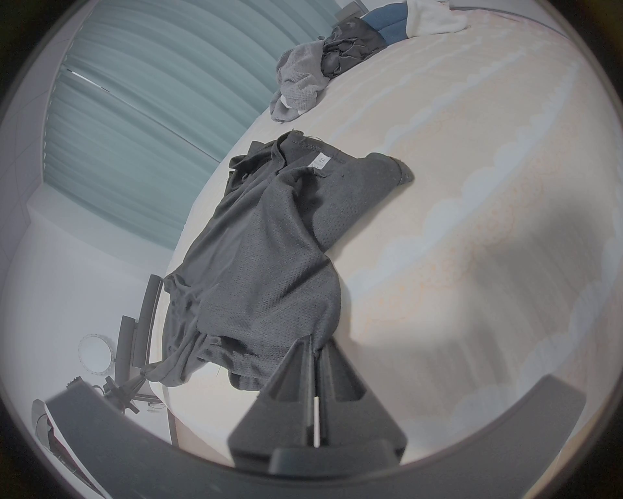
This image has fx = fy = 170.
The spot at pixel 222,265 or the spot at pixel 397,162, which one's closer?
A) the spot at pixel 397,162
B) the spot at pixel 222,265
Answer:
A
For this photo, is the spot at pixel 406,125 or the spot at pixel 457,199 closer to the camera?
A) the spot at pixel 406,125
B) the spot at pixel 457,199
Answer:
B
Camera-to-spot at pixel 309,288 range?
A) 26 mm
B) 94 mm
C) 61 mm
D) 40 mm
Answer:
B
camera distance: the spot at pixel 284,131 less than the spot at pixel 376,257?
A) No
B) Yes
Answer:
A
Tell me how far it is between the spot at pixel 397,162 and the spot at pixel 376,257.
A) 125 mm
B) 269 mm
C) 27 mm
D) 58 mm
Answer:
D
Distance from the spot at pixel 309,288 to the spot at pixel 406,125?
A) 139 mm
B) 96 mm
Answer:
A
